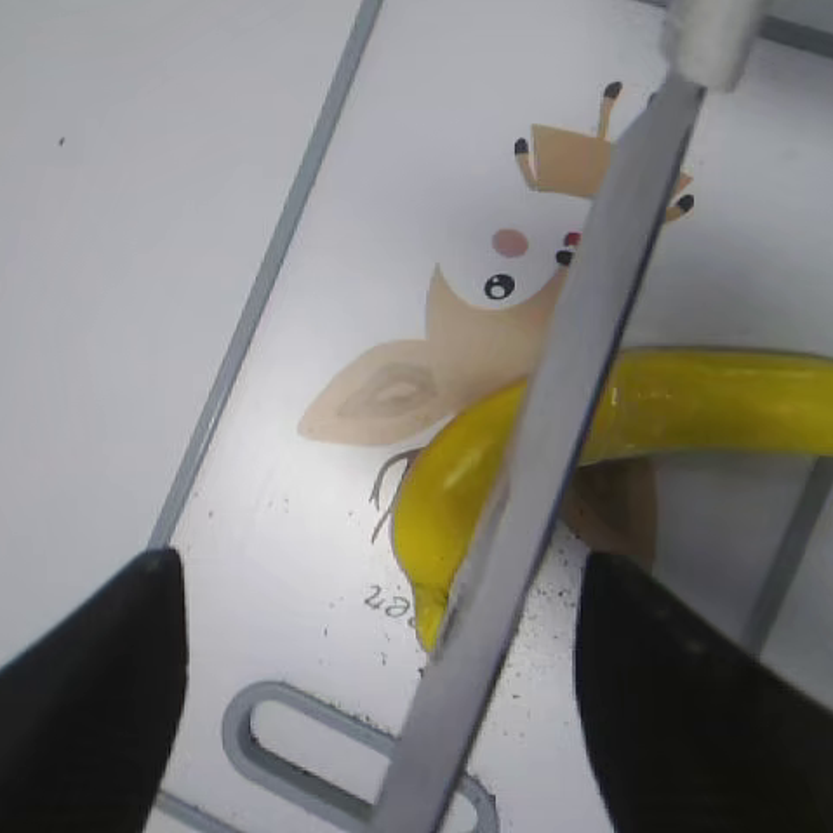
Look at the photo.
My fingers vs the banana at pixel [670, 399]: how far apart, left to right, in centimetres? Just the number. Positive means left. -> -9.4
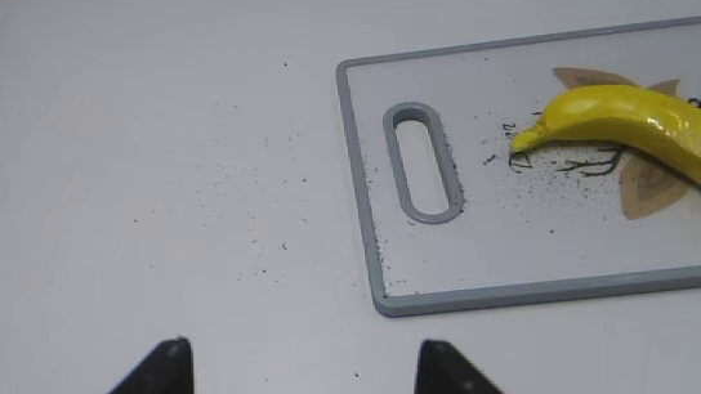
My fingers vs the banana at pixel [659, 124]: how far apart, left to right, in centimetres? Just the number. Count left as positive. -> -22.2
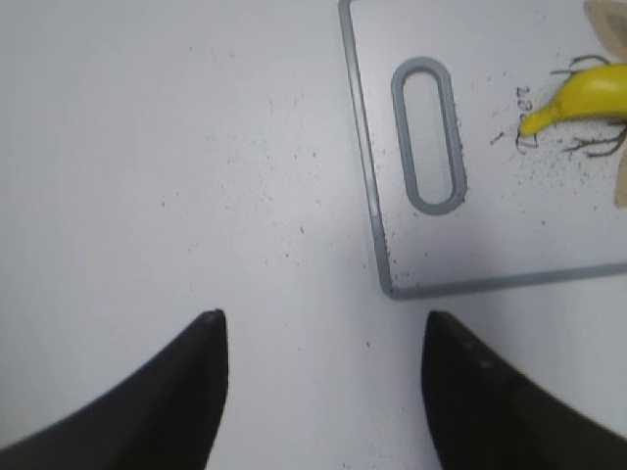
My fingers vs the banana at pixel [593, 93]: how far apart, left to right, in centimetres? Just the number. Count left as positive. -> -16.4
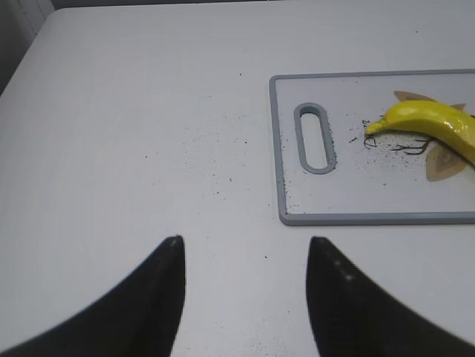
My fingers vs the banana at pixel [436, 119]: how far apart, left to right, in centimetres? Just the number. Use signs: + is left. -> -21.0
